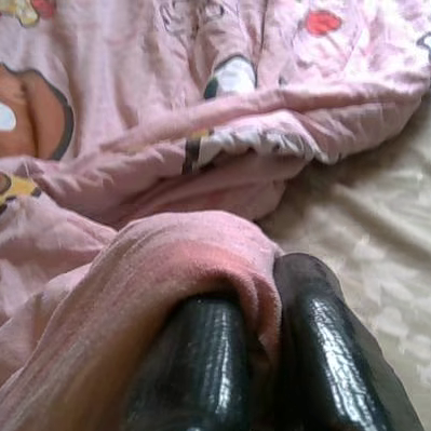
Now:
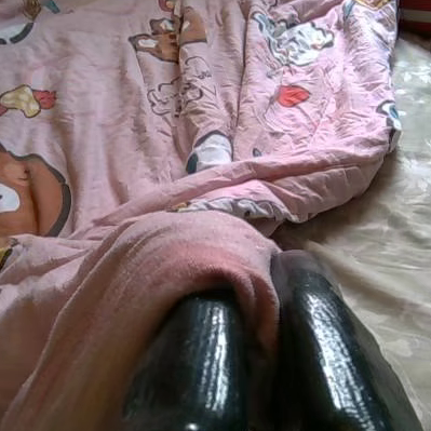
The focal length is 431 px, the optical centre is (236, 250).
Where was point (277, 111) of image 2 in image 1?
[304, 39]
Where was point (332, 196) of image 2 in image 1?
[365, 135]
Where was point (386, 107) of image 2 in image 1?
[428, 40]
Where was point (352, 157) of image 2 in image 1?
[391, 92]
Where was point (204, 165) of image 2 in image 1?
[225, 92]
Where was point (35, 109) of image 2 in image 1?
[32, 17]
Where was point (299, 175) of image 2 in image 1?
[333, 108]
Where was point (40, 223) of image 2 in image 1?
[39, 146]
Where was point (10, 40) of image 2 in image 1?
out of view
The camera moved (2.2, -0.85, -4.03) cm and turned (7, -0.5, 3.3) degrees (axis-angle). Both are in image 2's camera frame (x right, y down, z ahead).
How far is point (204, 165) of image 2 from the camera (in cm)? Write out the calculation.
Match in image 1: (225, 92)
Lens distortion: small
With the camera's turn undone = (225, 92) rotated by (-7, 0.5, -3.3) degrees = (222, 150)
Disparity in x = 222 − 204 = 18 px
Pixels from centre = 222 − 236 = -14 px
Depth = (focal length × move right − pixels from centre × move ahead) ÷ disparity = (431 × 2.2 − (-14) × (-4.03)) ÷ 18 = (948.2 − 56.42) ÷ 18 = 891.78 ÷ 18 = 49.5 cm
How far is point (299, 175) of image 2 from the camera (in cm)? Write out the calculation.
Match in image 1: (333, 108)
Lens distortion: small
With the camera's turn undone = (333, 108) rotated by (-7, 0.5, -3.3) degrees = (327, 159)
Disparity in x = 327 − 299 = 28 px
Pixels from centre = 327 − 236 = 91 px
Depth = (focal length × move right − pixels from centre × move ahead) ÷ disparity = (431 × 2.2 − 91 × (-4.03)) ÷ 28 = (948.2 − (-366.73)) ÷ 28 = 1314.93 ÷ 28 = 47.0 cm
